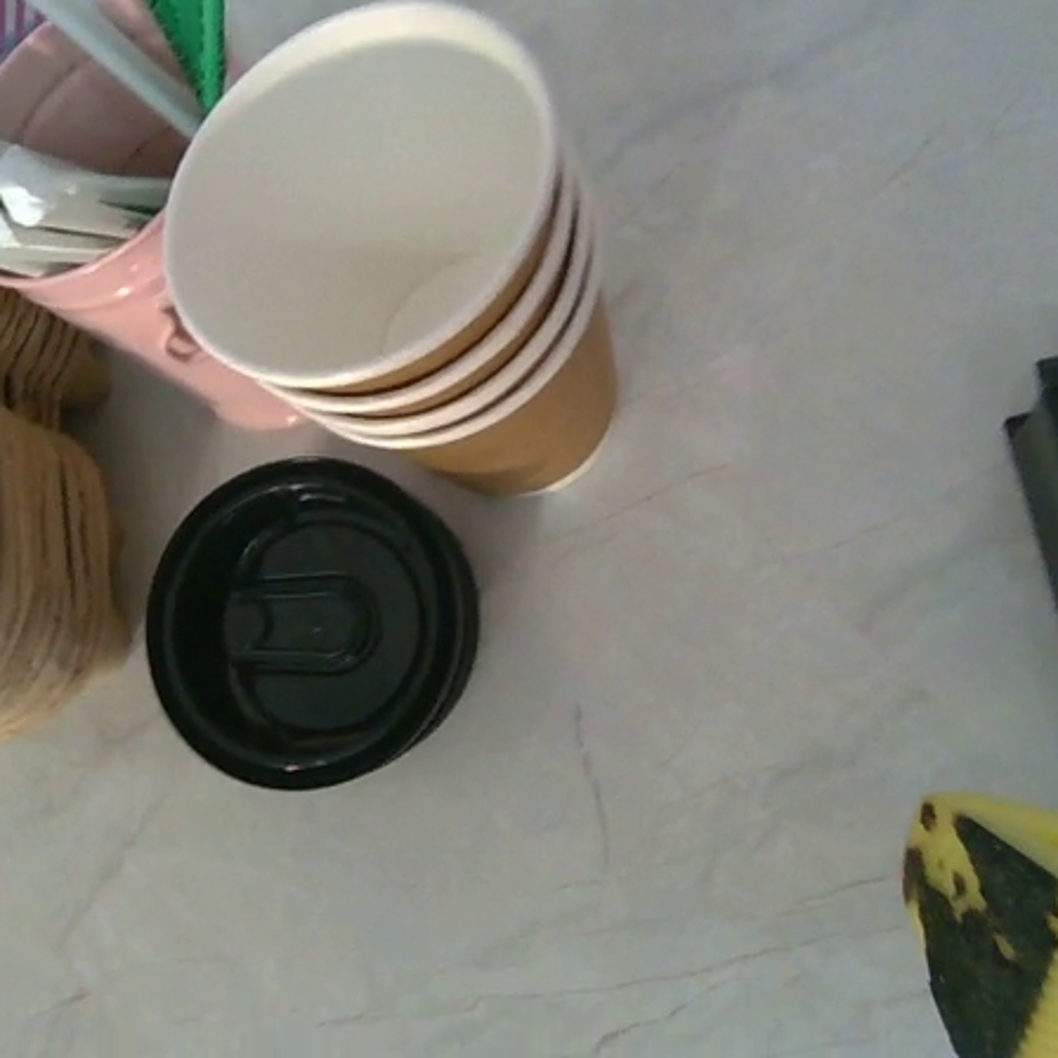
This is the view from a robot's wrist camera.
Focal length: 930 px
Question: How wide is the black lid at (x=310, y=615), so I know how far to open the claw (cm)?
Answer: 9 centimeters

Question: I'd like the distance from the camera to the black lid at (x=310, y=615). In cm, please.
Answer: 27 centimeters

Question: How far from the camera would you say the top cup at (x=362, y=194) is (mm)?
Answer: 235 millimeters

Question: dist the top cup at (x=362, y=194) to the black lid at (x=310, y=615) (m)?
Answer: 0.12 meters

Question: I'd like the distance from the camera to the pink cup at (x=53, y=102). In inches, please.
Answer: 11 inches

